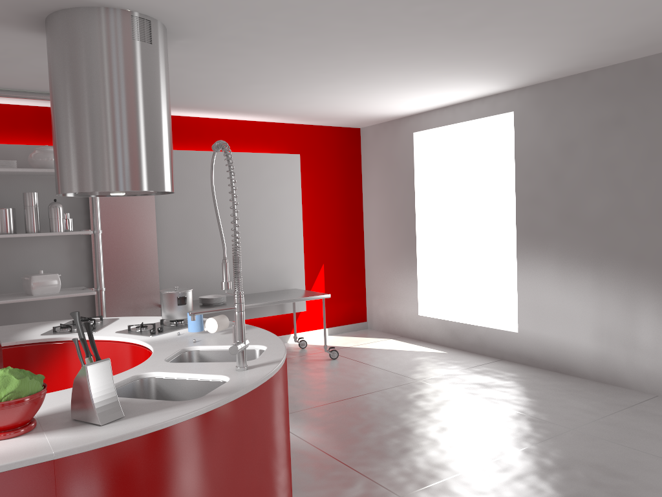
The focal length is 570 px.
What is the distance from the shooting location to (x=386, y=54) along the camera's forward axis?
403cm

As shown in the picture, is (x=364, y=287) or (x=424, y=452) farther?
(x=364, y=287)

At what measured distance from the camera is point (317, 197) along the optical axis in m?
7.04

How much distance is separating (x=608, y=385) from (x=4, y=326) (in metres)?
4.51

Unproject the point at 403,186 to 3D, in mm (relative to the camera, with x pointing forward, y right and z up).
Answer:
(6747, 856, 727)

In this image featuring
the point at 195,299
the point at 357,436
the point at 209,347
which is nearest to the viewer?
the point at 209,347

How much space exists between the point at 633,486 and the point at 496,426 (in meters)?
1.02

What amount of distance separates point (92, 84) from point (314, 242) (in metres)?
4.26

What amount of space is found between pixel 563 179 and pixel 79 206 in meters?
4.34

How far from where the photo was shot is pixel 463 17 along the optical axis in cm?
334

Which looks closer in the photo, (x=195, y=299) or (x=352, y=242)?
(x=195, y=299)

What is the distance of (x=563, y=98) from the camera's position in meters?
4.95

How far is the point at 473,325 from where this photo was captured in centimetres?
597

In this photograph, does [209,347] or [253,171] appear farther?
[253,171]

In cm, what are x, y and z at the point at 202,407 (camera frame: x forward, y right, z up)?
(184, -41, -51)

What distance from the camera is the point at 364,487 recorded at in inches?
123

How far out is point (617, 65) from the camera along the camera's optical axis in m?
4.54

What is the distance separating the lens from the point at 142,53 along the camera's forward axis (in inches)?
121

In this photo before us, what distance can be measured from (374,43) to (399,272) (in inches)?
141

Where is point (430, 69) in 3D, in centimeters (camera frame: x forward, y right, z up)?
(451, 79, 140)

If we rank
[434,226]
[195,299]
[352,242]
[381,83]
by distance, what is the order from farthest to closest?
[352,242] → [434,226] → [195,299] → [381,83]

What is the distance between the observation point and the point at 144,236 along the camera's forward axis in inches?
217

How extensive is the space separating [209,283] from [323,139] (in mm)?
2344
